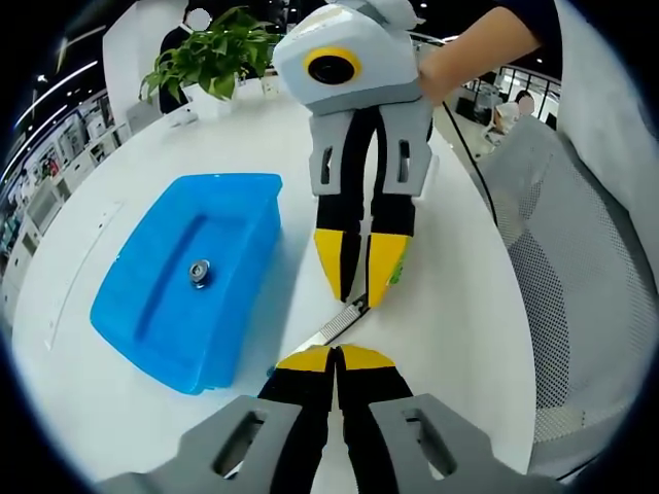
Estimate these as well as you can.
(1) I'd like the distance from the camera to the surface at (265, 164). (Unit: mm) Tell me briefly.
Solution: It's 284 millimetres away.
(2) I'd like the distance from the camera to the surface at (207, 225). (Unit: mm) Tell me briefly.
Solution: It's 201 millimetres away.
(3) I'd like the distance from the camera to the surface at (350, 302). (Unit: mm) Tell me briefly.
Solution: It's 159 millimetres away.
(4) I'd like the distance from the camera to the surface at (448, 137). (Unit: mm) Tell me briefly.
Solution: It's 2403 millimetres away.
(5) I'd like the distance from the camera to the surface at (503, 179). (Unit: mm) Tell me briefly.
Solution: It's 249 millimetres away.
